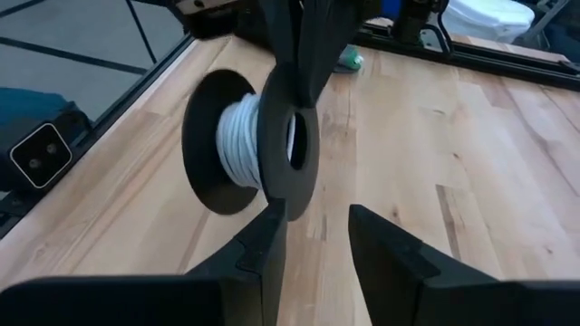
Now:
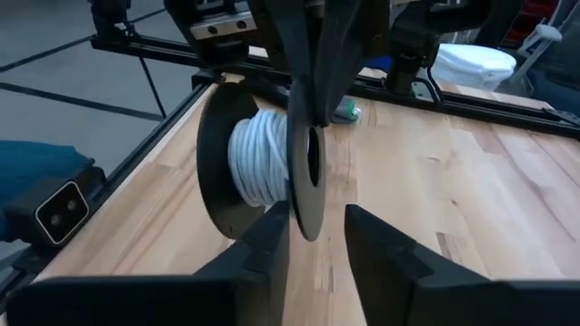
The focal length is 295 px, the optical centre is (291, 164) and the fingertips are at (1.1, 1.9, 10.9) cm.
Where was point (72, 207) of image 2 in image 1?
[53, 151]
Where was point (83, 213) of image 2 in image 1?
[66, 158]
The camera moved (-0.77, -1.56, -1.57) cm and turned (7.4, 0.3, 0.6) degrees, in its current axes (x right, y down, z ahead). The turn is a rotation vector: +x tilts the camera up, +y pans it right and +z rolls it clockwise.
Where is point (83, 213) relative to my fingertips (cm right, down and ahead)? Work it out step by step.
Match in image 1: (66, 158)
Lens distortion: small
With the camera's turn undone = (66, 158) rotated by (-7.4, -0.3, -0.6) degrees = (62, 199)
Shift in x = 62 - 83 = -21 px
Pixels from centre = 62 - 291 = -229 px
Depth = (focal length * move right - pixels from centre * move ahead) / shift = (295 * (-0.77) - (-229) * (-1.57)) / (-21) = (-227.15 - 359.53) / (-21) = -586.68 / (-21) = 27.9 cm
Right of the camera: about -19.8 cm
Down from the camera: about 4.7 cm
Offset = (right, down, depth) - fingertips = (-19.8, 4.7, 27.9) - (1.1, 1.9, 10.9) = (-20.9, 2.8, 17.0) cm
Between the fingers? no
